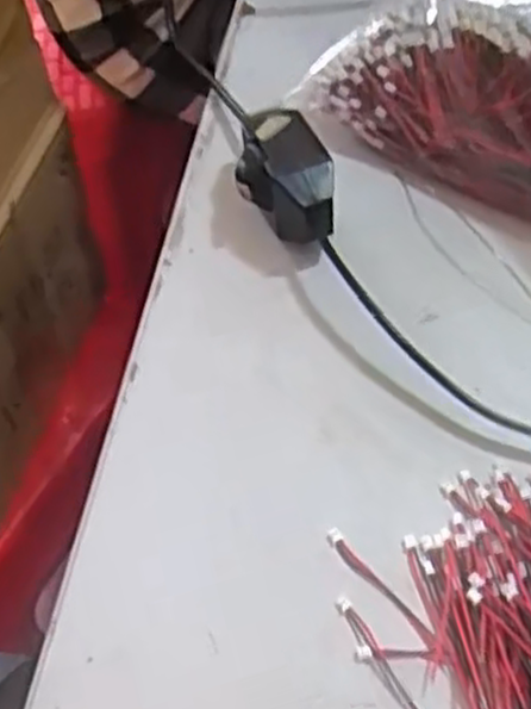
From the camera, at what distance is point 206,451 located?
325 millimetres

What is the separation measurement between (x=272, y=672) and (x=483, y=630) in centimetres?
6.9

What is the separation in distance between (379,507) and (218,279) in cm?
11.2

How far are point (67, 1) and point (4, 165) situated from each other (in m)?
0.232

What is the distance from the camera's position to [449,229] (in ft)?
1.224

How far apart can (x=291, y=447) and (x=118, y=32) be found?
487 millimetres

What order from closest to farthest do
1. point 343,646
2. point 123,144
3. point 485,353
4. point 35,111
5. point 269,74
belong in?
point 343,646
point 485,353
point 269,74
point 35,111
point 123,144

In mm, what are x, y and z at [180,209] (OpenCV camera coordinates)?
(-34, -58, 380)

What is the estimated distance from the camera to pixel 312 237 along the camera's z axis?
1.173 ft

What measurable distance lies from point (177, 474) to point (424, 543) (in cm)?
8.9

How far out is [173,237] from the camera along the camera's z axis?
0.373m

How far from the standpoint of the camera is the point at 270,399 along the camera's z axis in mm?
334

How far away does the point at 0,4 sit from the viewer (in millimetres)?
497

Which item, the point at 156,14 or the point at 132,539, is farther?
the point at 156,14

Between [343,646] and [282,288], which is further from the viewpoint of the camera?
[282,288]

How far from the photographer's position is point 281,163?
0.351 meters

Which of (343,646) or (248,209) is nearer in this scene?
(343,646)

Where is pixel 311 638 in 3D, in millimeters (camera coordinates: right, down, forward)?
(15, 92, 289)

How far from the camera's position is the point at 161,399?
336 millimetres

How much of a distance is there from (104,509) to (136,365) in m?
0.057

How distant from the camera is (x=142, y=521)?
312 millimetres

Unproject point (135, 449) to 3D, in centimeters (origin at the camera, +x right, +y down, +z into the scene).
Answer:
(-4.6, 3.4, 32.6)

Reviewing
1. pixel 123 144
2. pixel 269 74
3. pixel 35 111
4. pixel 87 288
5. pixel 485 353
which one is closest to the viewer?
pixel 485 353
